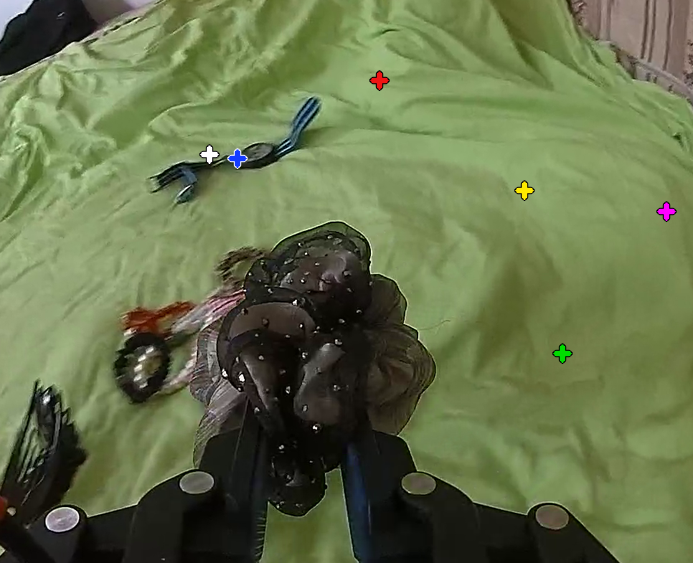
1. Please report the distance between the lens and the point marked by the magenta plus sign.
0.270 metres
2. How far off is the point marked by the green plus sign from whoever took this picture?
0.235 metres
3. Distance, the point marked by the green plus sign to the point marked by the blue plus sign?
0.389 metres
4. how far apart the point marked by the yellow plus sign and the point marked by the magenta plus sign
0.121 metres
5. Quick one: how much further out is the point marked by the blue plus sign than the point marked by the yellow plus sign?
0.140 metres
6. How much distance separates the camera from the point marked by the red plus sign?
0.440 metres
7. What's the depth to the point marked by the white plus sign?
0.489 metres
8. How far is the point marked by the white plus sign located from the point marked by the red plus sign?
0.214 metres
